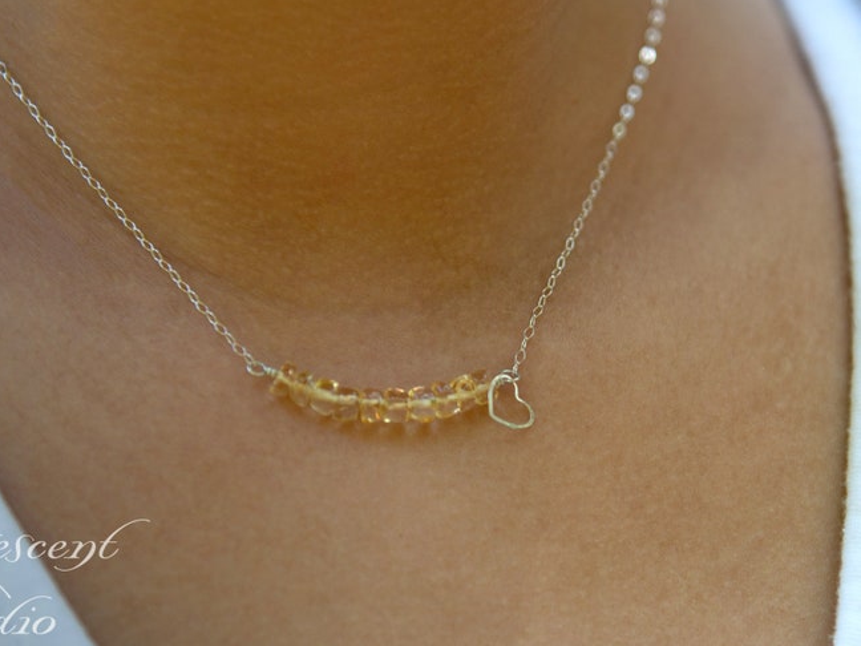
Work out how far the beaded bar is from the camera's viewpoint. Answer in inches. About 11 inches
